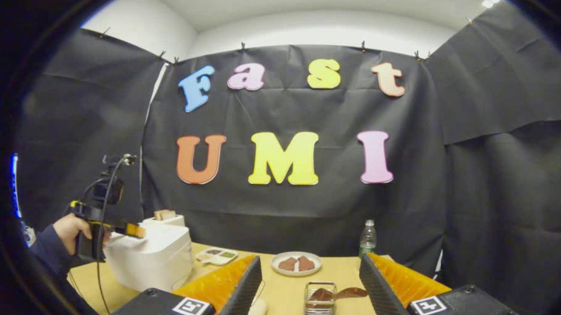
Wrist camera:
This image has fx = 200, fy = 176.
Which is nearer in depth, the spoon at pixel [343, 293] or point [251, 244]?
The spoon at pixel [343, 293] sits closer.
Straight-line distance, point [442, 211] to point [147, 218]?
Looks like 172.0 cm.
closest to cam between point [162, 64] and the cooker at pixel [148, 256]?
The cooker at pixel [148, 256] is closer.
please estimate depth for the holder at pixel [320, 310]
31.2 cm, roughly.
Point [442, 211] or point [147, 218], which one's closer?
Should be point [442, 211].
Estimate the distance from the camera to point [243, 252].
The camera is 82.7 cm from point [243, 252].
